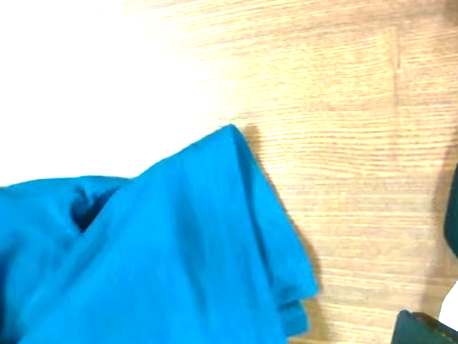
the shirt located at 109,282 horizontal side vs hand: left
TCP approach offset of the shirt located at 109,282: 20.3 cm
